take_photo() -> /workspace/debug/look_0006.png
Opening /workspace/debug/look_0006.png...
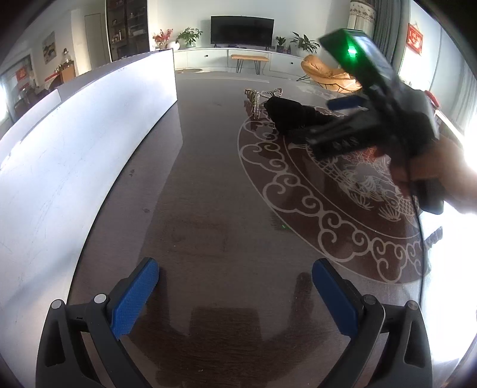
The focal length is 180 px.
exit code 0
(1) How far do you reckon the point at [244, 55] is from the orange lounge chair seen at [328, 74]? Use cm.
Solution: 120.0 cm
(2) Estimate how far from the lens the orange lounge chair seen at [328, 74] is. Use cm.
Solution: 131.9 cm
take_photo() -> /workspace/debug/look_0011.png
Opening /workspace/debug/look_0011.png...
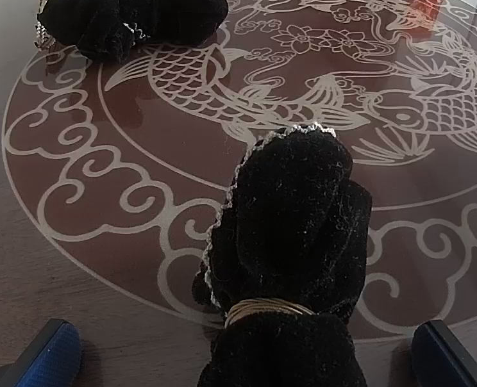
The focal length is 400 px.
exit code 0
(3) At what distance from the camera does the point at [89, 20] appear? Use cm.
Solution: 17.7 cm
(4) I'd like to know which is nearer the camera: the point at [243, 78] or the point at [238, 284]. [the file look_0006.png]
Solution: the point at [238, 284]
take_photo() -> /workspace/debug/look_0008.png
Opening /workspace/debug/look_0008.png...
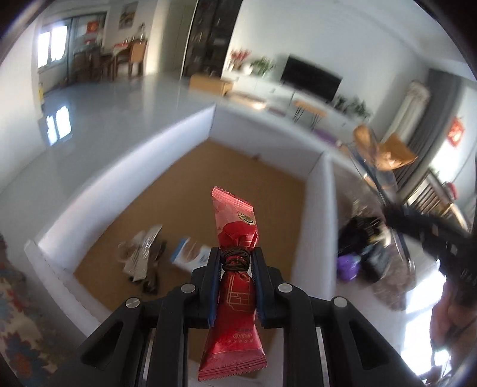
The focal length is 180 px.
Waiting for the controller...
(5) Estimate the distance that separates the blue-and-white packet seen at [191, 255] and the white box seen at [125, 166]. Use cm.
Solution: 16.1 cm
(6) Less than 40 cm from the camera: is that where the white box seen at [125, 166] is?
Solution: yes
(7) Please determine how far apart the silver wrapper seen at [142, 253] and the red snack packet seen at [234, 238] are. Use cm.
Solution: 16.6 cm
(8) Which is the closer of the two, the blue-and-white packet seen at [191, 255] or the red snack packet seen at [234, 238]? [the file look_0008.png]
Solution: the red snack packet
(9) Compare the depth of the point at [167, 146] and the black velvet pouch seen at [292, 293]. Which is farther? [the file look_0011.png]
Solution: the point at [167, 146]
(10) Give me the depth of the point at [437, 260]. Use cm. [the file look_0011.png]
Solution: 12.8 cm
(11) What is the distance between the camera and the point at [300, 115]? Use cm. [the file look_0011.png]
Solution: 17.5 cm
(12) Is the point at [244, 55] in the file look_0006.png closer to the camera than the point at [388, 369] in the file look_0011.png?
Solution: no
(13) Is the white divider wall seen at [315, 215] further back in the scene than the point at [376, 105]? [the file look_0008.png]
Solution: no
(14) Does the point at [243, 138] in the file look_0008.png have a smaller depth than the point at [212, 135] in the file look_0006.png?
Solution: no
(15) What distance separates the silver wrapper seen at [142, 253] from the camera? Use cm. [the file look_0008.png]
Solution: 22.3 cm
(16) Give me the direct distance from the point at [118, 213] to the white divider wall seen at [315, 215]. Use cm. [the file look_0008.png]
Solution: 32.6 cm
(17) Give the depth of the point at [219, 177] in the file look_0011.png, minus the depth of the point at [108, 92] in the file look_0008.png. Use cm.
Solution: -191.0 cm
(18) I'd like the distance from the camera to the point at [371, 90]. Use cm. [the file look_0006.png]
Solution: 9.9 cm
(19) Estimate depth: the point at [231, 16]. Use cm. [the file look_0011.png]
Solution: 23.8 cm
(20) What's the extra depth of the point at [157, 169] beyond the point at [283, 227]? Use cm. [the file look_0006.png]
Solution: 3.1 cm
